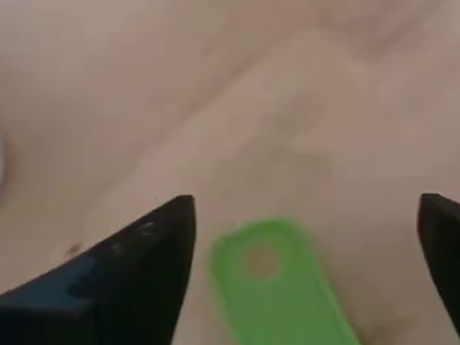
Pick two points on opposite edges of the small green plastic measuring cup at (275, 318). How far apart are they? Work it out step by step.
Physical span ≈ 3.0 cm
Edge pixels: (236, 339), (332, 289)
Span in pixels = √((332 - 236)² + (339 - 289)²) = 108 px
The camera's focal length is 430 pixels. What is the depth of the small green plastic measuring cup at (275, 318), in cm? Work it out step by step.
Distance = focal length × physical span / span in pixels = 430 × 3.0 / 108 = 11.9 cm
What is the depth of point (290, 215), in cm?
12.8
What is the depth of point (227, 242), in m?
0.127
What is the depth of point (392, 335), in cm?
11.6
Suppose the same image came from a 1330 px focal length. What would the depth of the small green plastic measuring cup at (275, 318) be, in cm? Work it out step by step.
Distance = focal length × physical span / span in pixels = 1330 × 3.0 / 108 = 36.9 cm
